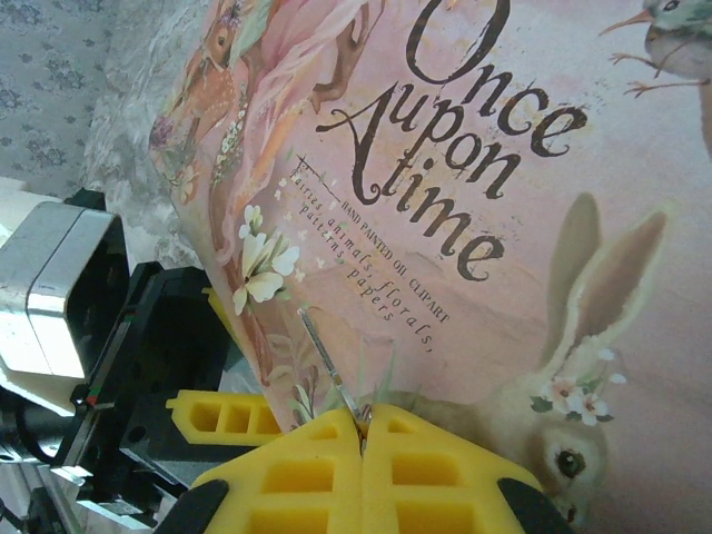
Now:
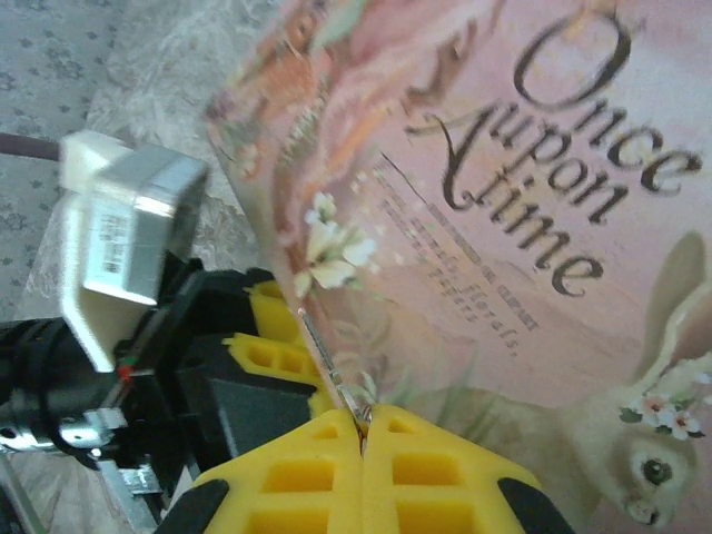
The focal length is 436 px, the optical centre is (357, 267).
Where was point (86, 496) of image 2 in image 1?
hidden
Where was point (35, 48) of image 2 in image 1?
[35, 62]
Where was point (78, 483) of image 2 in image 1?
hidden
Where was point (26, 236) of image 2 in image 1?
hidden
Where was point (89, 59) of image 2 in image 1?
[89, 67]
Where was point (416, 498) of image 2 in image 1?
on the gripper
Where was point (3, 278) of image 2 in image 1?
hidden
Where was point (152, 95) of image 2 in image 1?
[146, 99]
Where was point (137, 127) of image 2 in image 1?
[134, 133]
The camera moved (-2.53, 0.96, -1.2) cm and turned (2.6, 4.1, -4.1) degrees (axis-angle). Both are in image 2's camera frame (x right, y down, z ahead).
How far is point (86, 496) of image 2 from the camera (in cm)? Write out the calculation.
Same point in image 1: hidden, so can't triangulate
Estimated depth ≈ 35.6 cm
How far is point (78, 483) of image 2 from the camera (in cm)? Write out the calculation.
Same point in image 1: hidden, so can't triangulate
Estimated depth ≈ 36.8 cm
